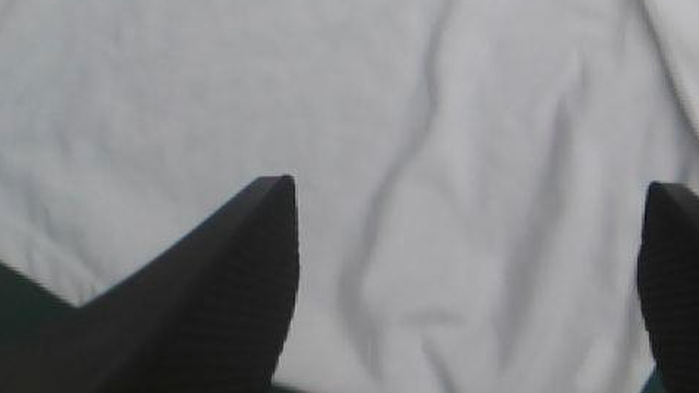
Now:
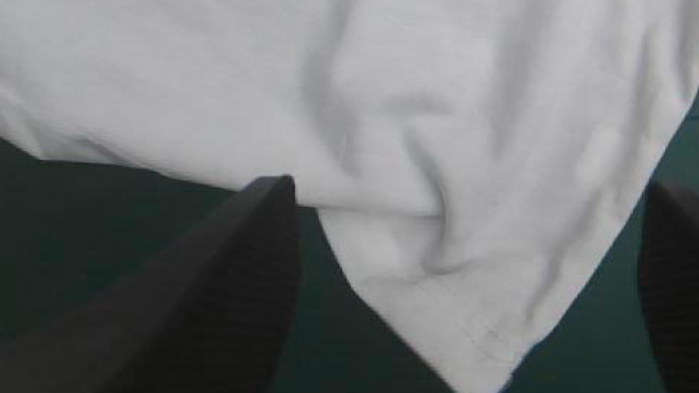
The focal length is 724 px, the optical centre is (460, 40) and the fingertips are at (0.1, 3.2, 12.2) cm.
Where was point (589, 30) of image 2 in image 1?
[585, 254]
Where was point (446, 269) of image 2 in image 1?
out of view
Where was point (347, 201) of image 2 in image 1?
out of view
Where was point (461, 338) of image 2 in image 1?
out of view
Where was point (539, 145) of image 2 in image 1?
[542, 356]
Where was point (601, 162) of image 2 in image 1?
[598, 371]
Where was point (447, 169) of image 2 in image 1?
[460, 375]
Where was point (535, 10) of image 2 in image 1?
[537, 237]
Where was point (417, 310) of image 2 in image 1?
out of view
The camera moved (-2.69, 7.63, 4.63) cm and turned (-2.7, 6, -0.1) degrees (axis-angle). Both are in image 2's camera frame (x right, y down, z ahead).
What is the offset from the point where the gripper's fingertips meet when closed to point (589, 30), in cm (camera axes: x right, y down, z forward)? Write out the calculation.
Same point in image 1: (585, 254)
Lens distortion: small
Corrected for the turn = (585, 254) rotated by (2.7, -6, 0.1) degrees = (507, 215)
Parallax in y = 215 - 30 = 185 px
Pixels from centre = 215 - 40 = 175 px
Depth = (focal length * move down - pixels from centre * move ahead) / parallax = (724 * 7.63 - 175 * 4.63) / 185 = (5524.12 - 810.25) / 185 = 4713.87 / 185 = 25.5 cm
Right of the camera = (x - centre x) * depth / focal length = (589 - 460) * 25.5 / 724 = 4.5 cm
Down from the camera = (y - centre y) * depth / focal length = (30 - 40) * 25.5 / 724 = -0.4 cm
From the fingertips = (right, down, depth) - fingertips = (4.5, -0.4, 25.5) - (0.1, 3.2, 12.2) = (4.4, -3.6, 13.3) cm
Is that point where the fingertips would close? no
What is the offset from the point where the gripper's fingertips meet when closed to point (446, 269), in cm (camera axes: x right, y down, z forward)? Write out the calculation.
Same point in image 1: out of view, so can't triangulate
Estimated depth ~ 25.2 cm
Right of the camera = (x - centre x) * depth / focal length = (446 - 460) * 25.2 / 724 = -0.5 cm
Down from the camera = (y - centre y) * depth / focal length = (269 - 40) * 25.2 / 724 = 8.0 cm
From the fingertips = (right, down, depth) - fingertips = (-0.5, 8.0, 25.2) - (0.1, 3.2, 12.2) = (-0.6, 4.8, 13.0) cm
Is that point where the fingertips would close? no
